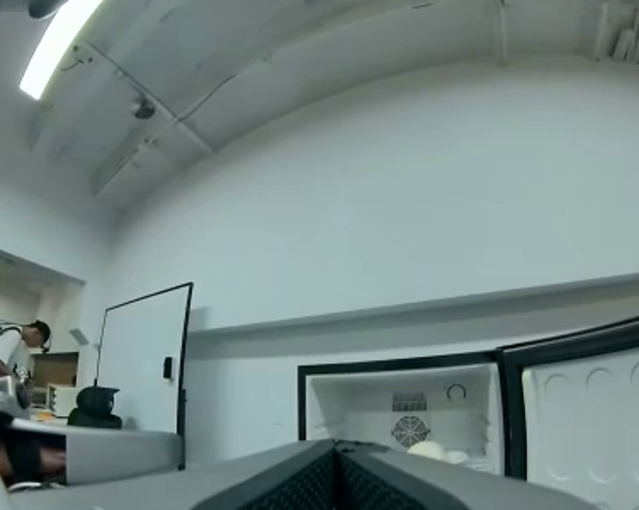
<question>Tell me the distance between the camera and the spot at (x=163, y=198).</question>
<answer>7.5 ft or so.</answer>
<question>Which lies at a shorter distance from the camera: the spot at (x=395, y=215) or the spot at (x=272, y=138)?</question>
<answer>I'd say the spot at (x=395, y=215).</answer>
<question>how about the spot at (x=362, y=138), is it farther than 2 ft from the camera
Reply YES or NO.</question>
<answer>YES</answer>
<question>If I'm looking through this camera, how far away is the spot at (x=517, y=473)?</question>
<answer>0.7 ft from the camera.</answer>
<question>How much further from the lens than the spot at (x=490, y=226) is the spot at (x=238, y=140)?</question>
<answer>Estimated 3.8 ft.</answer>
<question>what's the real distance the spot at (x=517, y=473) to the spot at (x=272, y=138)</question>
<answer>Looks like 6.6 ft.</answer>
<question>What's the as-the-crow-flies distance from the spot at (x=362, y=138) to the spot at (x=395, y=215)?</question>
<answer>Around 1.9 ft.</answer>
